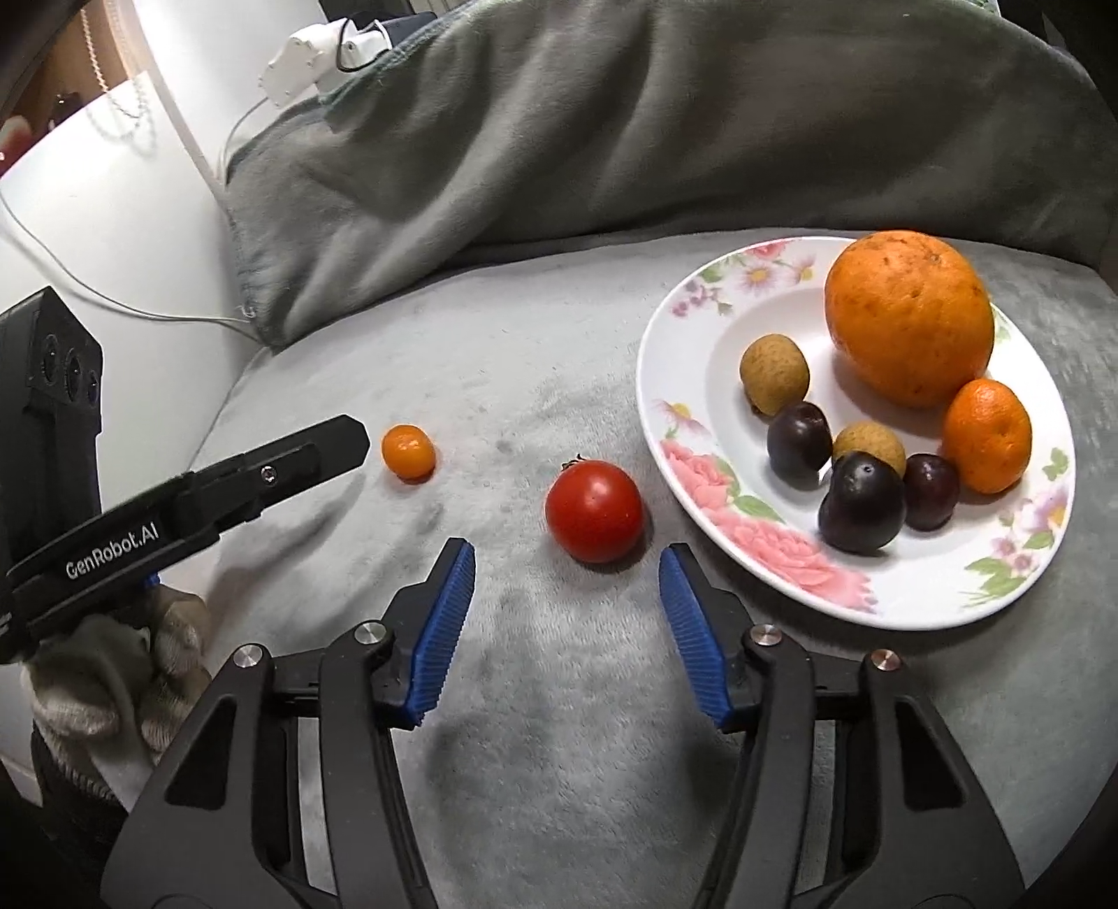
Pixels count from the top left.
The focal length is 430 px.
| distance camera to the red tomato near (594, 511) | 12.6 cm |
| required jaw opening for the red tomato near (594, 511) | 3.2 cm |
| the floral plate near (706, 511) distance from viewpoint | 10.6 cm |
